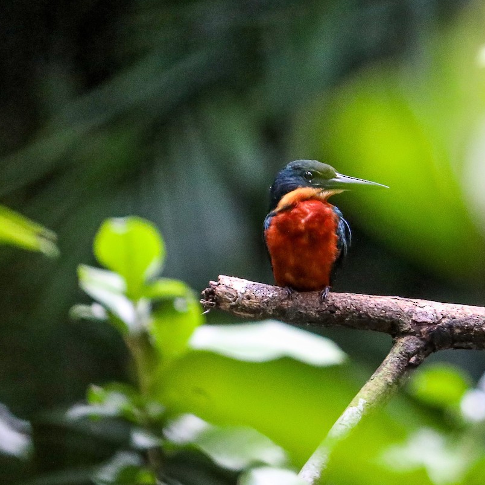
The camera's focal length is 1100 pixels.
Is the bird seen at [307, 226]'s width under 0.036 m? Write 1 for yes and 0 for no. 0
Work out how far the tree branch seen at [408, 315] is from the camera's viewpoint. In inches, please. 23.7 in
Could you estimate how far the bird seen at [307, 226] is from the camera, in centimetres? 76.6 cm
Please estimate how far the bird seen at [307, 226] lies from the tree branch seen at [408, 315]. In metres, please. 0.182 m
